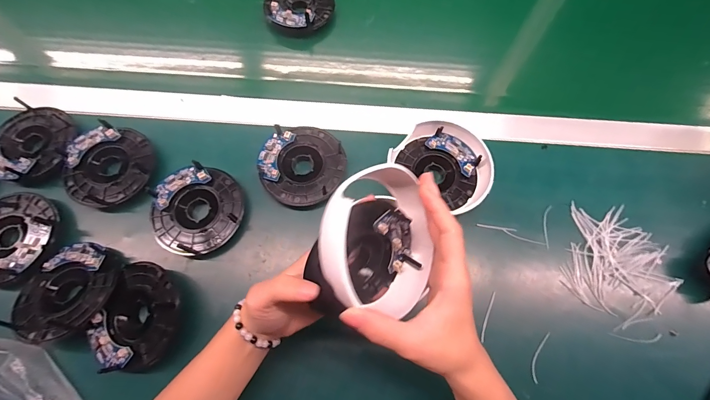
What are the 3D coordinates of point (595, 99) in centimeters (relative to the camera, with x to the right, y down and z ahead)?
(83.4, -34.7, 114.5)

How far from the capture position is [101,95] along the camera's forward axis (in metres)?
0.790

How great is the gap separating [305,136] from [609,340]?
40.6cm

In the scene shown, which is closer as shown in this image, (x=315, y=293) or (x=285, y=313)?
(x=315, y=293)

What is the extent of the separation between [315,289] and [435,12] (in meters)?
1.993

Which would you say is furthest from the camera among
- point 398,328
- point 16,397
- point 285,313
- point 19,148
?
point 19,148

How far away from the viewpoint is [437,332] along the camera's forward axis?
0.719 ft

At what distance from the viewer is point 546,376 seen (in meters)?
0.337

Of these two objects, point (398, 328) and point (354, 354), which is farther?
point (354, 354)

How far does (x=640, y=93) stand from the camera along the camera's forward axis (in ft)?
3.516

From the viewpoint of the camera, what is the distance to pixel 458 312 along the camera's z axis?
0.226 metres

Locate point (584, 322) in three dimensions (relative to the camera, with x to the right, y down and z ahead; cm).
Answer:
(24.8, 13.2, 35.7)

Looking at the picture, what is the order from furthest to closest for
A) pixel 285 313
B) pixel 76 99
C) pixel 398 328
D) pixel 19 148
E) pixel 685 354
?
pixel 76 99 → pixel 19 148 → pixel 685 354 → pixel 285 313 → pixel 398 328

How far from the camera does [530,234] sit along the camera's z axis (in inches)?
15.18

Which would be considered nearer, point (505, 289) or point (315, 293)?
point (315, 293)

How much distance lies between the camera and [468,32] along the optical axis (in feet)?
6.088

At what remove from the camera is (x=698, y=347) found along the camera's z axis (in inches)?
13.78

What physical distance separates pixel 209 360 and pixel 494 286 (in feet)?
0.963

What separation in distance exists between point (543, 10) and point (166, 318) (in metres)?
0.980

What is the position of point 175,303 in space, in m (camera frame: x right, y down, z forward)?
(-0.177, 0.102, 0.326)

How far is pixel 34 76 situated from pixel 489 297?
668 mm

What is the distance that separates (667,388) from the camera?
33.6 cm

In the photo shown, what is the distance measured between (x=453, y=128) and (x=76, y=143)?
452mm
